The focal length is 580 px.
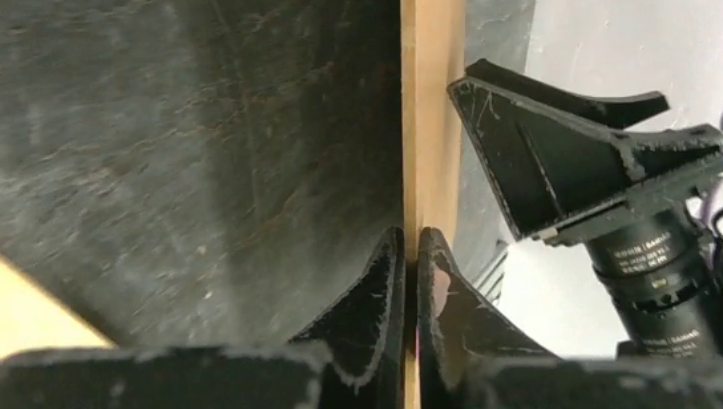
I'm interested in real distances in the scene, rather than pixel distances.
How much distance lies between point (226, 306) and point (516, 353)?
0.219 metres

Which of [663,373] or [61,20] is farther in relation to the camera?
[61,20]

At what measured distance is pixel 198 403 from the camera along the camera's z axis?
3.4 centimetres

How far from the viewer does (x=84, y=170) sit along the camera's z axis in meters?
0.192

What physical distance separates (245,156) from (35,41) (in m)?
0.098

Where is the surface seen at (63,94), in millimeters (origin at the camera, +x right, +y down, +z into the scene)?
(-88, -33, 177)

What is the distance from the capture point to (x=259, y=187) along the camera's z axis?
0.265 meters

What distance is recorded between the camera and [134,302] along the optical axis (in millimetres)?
227

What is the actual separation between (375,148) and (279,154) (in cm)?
8.6

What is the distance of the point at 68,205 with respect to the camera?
19.1 centimetres

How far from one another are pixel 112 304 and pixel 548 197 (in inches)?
7.33

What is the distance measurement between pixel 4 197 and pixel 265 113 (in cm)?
10.5

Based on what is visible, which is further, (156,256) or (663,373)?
(156,256)

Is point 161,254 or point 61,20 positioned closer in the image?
point 61,20

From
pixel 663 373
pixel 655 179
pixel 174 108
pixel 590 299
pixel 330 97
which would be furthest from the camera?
pixel 590 299

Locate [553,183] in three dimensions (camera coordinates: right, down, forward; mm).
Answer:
(90, -10, 261)

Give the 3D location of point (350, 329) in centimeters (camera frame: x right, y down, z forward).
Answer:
(-0.1, 1.8, 8.5)

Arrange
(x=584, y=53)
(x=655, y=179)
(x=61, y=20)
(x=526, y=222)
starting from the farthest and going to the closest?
1. (x=584, y=53)
2. (x=526, y=222)
3. (x=655, y=179)
4. (x=61, y=20)

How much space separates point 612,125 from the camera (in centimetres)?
32.6

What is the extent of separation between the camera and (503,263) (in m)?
0.689

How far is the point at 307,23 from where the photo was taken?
0.255 m

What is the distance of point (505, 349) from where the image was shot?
0.074 metres

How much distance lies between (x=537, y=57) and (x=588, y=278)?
257 millimetres
